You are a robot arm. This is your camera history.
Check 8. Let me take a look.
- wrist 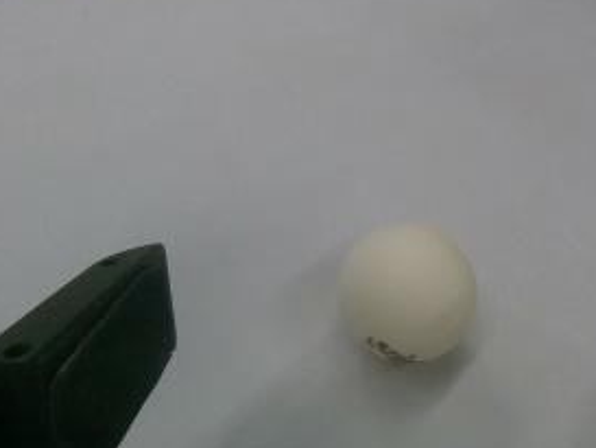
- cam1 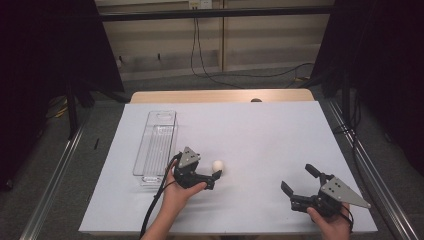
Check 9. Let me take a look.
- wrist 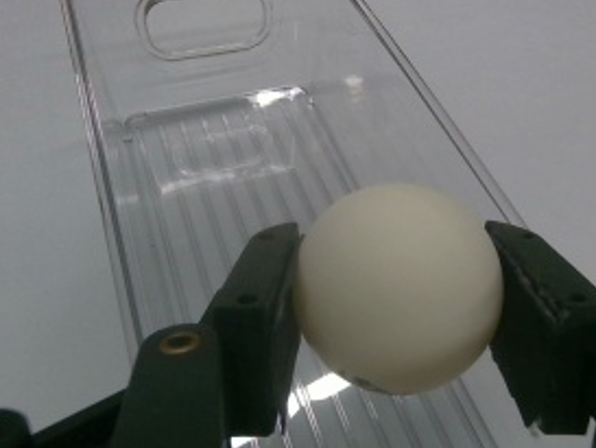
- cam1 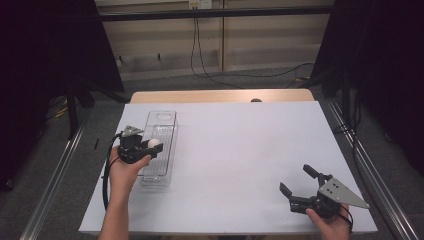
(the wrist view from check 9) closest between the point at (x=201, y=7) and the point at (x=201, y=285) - the point at (x=201, y=285)
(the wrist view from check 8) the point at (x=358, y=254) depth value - 128 mm
